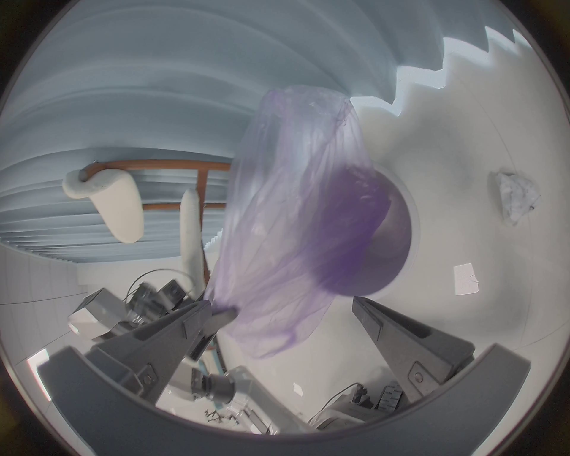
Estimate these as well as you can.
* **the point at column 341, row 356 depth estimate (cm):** 47.2
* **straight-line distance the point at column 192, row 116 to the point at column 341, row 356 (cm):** 92.2
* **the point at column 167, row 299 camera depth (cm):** 15.9
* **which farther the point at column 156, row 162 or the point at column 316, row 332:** point at column 316, row 332
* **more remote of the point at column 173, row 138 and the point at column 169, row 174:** point at column 169, row 174
